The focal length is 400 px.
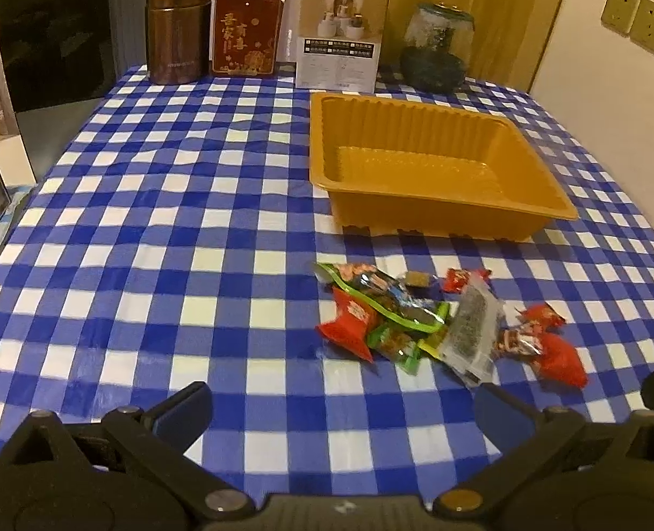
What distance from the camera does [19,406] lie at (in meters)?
0.218

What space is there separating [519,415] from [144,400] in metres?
0.236

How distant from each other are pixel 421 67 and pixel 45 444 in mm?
725

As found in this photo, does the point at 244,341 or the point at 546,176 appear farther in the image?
the point at 546,176

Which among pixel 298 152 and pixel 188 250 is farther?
pixel 298 152

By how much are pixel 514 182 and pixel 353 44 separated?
33.3cm

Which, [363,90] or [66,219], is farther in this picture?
[363,90]

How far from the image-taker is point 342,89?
0.625 metres

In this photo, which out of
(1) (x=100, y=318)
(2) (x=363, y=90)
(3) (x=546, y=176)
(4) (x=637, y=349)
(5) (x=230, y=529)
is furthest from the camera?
(2) (x=363, y=90)

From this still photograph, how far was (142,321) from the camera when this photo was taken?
0.286 meters

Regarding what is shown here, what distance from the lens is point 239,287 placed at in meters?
0.323

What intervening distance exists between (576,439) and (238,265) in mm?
301

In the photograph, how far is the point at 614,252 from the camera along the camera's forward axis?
1.378 feet

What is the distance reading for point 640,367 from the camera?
0.977 feet

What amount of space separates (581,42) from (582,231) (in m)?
0.467

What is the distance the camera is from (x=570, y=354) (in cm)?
26.2

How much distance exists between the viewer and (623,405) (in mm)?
269

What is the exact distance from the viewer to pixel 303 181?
43.4 centimetres

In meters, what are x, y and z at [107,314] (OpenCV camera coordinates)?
(-0.176, 0.037, 0.284)

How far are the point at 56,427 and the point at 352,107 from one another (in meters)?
0.469

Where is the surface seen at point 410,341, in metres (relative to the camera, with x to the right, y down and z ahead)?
(0.062, 0.056, 0.291)

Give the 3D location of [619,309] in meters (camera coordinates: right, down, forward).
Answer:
(0.317, 0.044, 0.349)

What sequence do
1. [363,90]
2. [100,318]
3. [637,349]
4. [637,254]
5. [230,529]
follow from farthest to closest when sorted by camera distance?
1. [363,90]
2. [637,254]
3. [637,349]
4. [100,318]
5. [230,529]
